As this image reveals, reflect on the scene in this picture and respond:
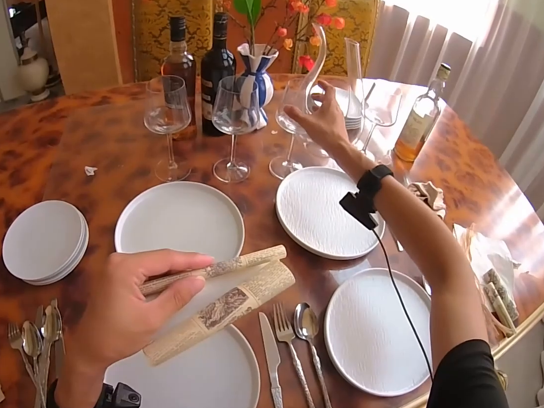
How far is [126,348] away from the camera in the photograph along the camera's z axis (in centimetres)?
19.8

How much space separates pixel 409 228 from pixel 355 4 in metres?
1.467

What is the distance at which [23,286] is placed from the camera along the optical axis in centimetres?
39.7

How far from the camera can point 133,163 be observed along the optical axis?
0.637 metres

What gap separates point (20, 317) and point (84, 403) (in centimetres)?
31.2

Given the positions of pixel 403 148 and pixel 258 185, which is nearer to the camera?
pixel 258 185

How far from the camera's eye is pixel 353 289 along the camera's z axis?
0.498 m

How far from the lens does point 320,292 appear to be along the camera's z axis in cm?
49.9

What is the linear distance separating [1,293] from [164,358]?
1.462ft

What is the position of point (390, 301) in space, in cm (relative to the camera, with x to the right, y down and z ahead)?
(21.5, 17.2, 49.8)

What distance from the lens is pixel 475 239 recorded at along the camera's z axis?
2.097 ft

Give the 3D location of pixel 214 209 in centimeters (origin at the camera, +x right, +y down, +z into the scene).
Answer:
(-10.1, 0.9, 52.7)

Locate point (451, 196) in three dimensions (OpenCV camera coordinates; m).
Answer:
(0.496, -0.025, 0.731)

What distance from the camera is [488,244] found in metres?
0.632

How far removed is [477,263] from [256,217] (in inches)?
20.87

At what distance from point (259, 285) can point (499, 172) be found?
111.5cm

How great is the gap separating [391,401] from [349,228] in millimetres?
338

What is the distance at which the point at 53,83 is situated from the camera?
2.212 m

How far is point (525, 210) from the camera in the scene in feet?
4.061
